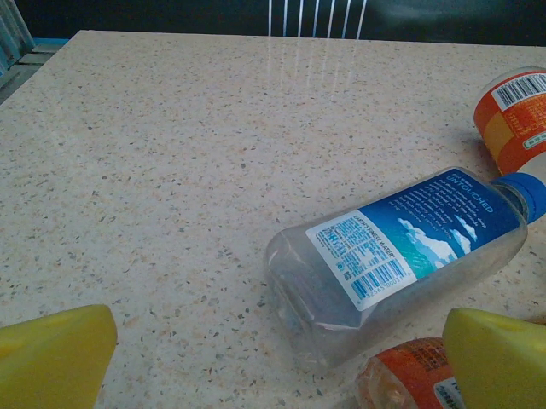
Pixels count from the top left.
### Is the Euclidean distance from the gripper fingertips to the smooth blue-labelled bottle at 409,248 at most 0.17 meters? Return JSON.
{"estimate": true}

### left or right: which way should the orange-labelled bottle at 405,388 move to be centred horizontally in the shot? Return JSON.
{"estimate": "left"}

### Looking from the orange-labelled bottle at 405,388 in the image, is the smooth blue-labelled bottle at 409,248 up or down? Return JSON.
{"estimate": "up"}

